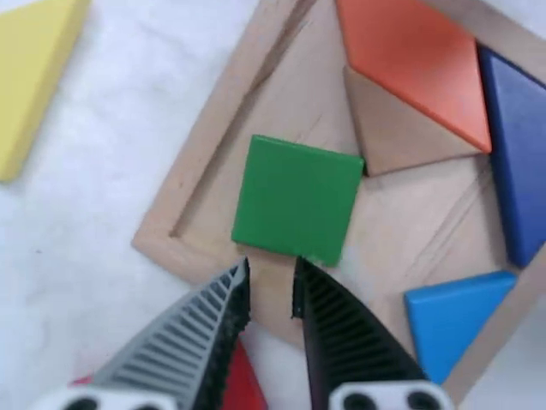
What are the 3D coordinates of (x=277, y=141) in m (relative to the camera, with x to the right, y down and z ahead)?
(0.001, -0.020, 0.122)

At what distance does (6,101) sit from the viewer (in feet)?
0.403

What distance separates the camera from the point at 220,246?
13.4 centimetres

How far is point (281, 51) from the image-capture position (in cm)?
12.1

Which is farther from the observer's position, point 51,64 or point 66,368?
point 66,368

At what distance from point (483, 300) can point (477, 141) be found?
5.0cm

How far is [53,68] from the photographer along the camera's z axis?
0.402 feet

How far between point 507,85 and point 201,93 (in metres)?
0.093

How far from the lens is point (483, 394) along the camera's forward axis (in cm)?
13.4

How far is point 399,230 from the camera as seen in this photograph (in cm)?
12.8

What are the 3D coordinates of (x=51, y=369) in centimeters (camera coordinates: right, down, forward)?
(-8.4, 6.2, 14.6)

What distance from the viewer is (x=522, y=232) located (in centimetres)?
11.9

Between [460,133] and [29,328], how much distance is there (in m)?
0.164

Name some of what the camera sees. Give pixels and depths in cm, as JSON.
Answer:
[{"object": "light blue triangle", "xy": [453, 316], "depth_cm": 12.5}, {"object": "tan triangle", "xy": [398, 132], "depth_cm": 11.8}, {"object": "tray", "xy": [200, 141], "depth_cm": 12.5}, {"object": "green square", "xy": [298, 195], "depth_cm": 12.4}]

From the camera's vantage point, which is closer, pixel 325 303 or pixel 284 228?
pixel 325 303

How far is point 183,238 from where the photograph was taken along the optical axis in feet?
0.439

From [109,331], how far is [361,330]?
95 millimetres
